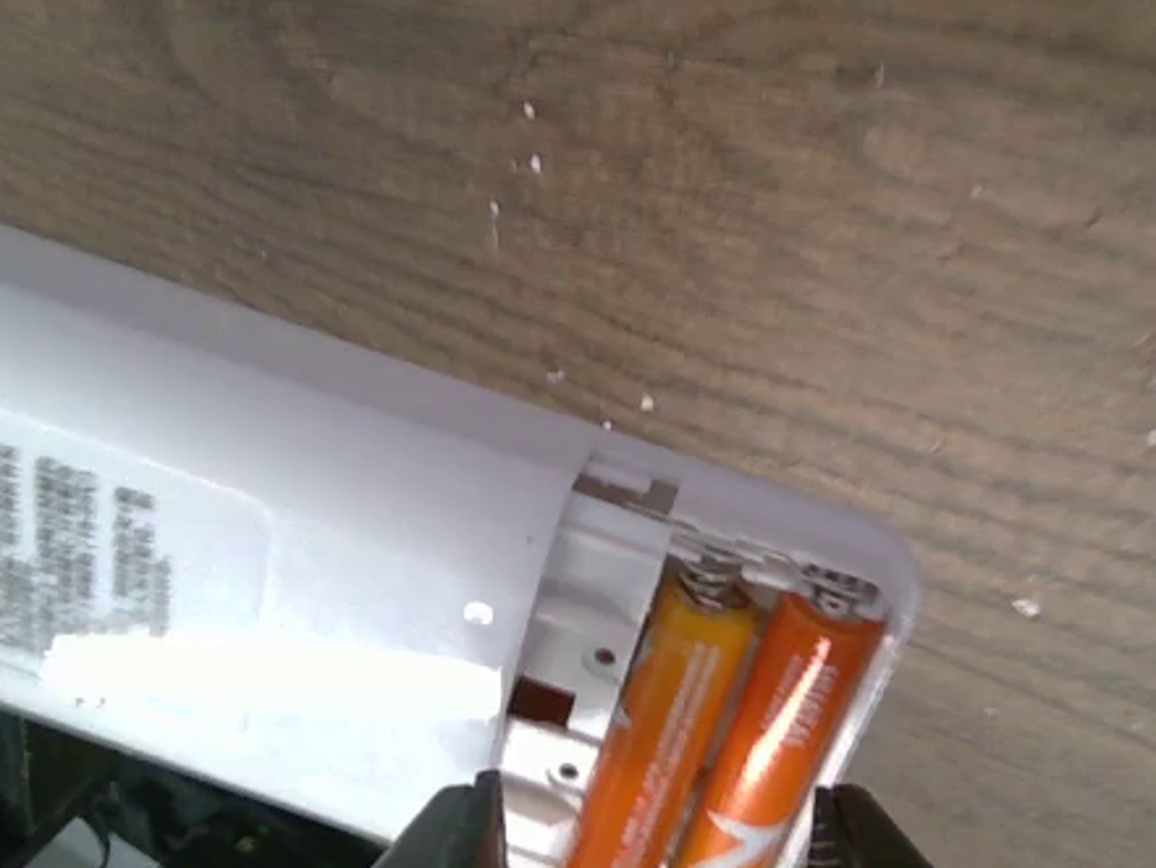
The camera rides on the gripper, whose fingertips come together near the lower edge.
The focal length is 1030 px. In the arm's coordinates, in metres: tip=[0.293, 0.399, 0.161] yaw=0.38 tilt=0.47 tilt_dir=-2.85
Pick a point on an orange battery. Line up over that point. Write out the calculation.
Orange battery: at (698, 641)
Where the gripper would land: (740, 783)
Error right in the image ≈ -0.004 m
Error up in the image ≈ 0.016 m
Image right, in the arm's axes = (cos(yaw), sin(yaw)) = (cos(0.38), sin(0.38)) = (0.929, 0.371)
Image up, in the arm's axes = (-sin(yaw), cos(yaw)) = (-0.371, 0.929)
Move = error right × image right + error up × image up = -0.004 × (0.929, 0.371) + 0.016 × (-0.371, 0.929) = (-0.010, 0.013) m
New position = tip + move = (0.293, 0.399) + (-0.010, 0.013) = (0.283, 0.412) m
Distance to move = √((-0.010)² + 0.013²) = 0.016 m
Already lined up (within 0.02 m)? 0.016 < 0.02, so yes
